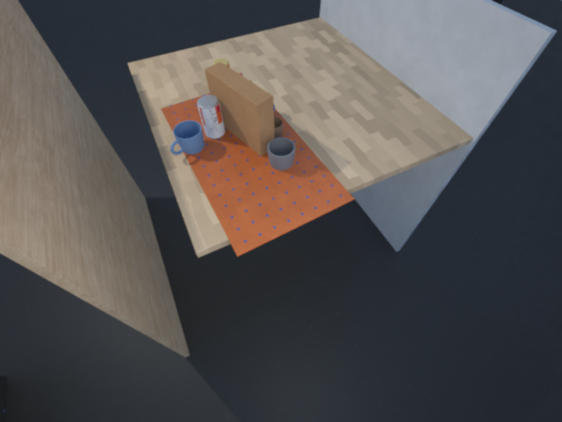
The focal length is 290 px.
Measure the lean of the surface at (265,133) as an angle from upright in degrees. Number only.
0
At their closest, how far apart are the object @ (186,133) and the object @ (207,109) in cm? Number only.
1.6
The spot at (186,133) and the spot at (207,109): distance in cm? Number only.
12.3
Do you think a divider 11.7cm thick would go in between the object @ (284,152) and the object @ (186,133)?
Yes.
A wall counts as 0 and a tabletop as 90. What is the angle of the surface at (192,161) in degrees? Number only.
88
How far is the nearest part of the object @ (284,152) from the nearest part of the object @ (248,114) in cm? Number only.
1.8
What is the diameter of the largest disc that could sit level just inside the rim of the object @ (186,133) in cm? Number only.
8.0
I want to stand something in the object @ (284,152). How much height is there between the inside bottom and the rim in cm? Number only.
5.4
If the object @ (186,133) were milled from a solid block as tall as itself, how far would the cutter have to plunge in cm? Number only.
6.5
